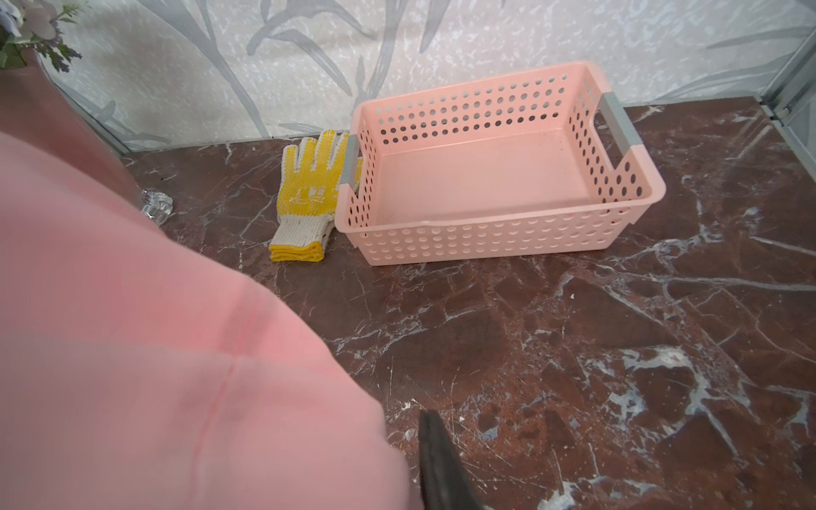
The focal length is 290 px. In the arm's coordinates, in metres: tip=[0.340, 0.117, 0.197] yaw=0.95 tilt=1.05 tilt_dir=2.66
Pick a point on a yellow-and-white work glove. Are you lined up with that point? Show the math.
Yellow-and-white work glove: pixel (313, 162)
Where the gripper would land if it went straight down: (448, 441)
Error right in the image ≈ -0.185 m
Error up in the image ≈ 0.359 m
Image right, in the arm's axes = (cos(yaw), sin(yaw)) = (cos(0.95), sin(0.95)) = (0.582, 0.813)
Image up, in the arm's axes = (-sin(yaw), cos(yaw)) = (-0.813, 0.582)
Move = error right × image right + error up × image up = -0.185 × (0.582, 0.813) + 0.359 × (-0.813, 0.582) = (-0.400, 0.059) m
Target = tip + move = (0.340, 0.117) + (-0.400, 0.059) = (-0.060, 0.176) m
Length of the move = √((-0.400)² + 0.059²) = 0.404 m
Lined up (within 0.02 m)? 0.404 ≥ 0.02, so no
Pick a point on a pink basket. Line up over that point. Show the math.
Pink basket: pixel (491, 176)
Where the gripper would land if it went straight down: (448, 441)
Error right in the image ≈ 0.082 m
Error up in the image ≈ 0.287 m
Image right, in the arm's axes = (cos(yaw), sin(yaw)) = (cos(0.95), sin(0.95)) = (0.582, 0.813)
Image up, in the arm's axes = (-sin(yaw), cos(yaw)) = (-0.813, 0.582)
Move = error right × image right + error up × image up = 0.082 × (0.582, 0.813) + 0.287 × (-0.813, 0.582) = (-0.186, 0.234) m
Target = tip + move = (0.340, 0.117) + (-0.186, 0.234) = (0.154, 0.351) m
Length of the move = √((-0.186)² + 0.234²) = 0.299 m
Lined up already (within 0.02 m)? 0.299 ≥ 0.02, so no
